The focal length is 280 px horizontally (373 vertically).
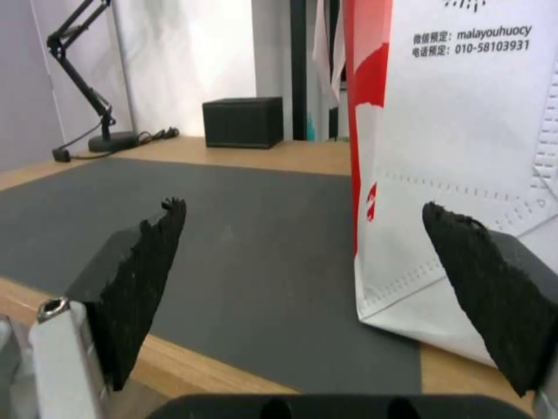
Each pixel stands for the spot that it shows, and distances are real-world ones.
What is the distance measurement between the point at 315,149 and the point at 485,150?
57.7 centimetres

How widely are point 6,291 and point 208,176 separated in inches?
13.61

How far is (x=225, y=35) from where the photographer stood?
0.861 metres

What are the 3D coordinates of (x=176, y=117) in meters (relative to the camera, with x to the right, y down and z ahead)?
(-0.374, -0.243, 1.015)

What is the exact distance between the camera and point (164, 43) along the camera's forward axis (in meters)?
0.954

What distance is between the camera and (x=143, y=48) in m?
0.992

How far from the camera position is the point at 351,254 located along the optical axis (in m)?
0.331

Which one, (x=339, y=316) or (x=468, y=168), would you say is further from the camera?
(x=339, y=316)

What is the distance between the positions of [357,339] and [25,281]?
37.5 centimetres

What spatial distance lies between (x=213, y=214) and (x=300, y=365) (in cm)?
27.2

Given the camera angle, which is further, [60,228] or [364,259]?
[60,228]

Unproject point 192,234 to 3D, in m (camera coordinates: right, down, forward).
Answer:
(-0.125, 0.028, 0.396)

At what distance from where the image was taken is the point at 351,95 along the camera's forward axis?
0.792ft

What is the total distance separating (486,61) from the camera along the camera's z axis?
6.44 inches

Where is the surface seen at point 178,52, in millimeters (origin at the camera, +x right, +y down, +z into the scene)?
(-342, -390, 940)

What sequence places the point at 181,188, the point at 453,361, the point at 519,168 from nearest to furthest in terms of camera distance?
1. the point at 519,168
2. the point at 453,361
3. the point at 181,188

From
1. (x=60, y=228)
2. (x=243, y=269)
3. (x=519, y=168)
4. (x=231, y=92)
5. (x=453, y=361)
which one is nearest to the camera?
(x=519, y=168)

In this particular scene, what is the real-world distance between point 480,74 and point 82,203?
1.950 ft

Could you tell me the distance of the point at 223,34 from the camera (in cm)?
86.2

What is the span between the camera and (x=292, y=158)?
677 mm

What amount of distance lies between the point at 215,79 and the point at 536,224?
2.924 feet

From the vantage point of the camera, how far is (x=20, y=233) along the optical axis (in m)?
0.427

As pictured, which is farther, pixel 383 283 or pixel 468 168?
pixel 383 283
